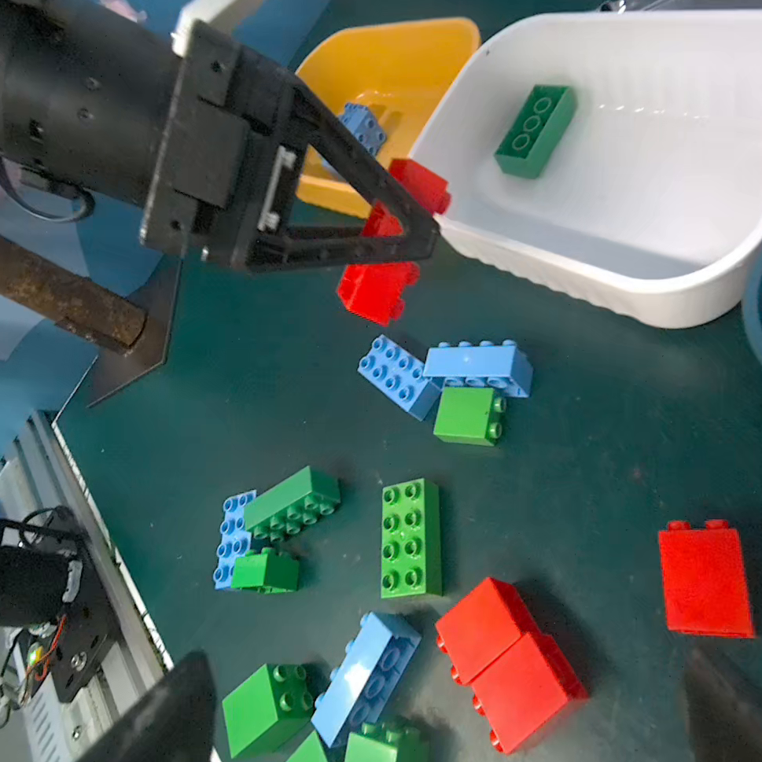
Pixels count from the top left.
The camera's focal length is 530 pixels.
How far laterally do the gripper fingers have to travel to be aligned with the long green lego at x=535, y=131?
right: 7.8 centimeters
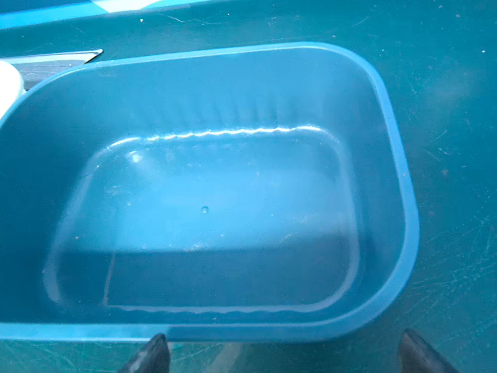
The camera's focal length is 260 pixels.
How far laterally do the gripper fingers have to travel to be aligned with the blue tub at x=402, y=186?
right: 5.7 centimeters
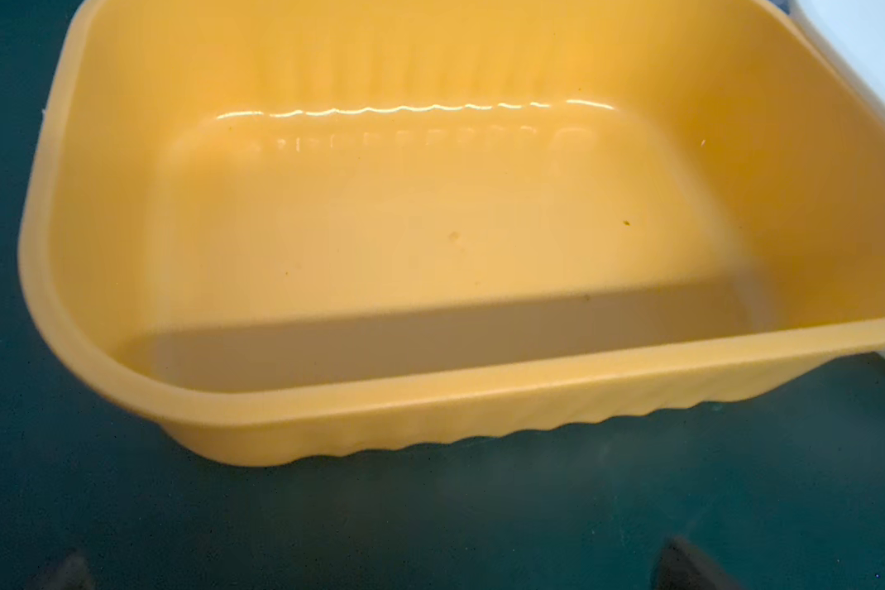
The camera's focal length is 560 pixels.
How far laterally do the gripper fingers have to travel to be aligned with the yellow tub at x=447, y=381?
right: 1.6 centimeters
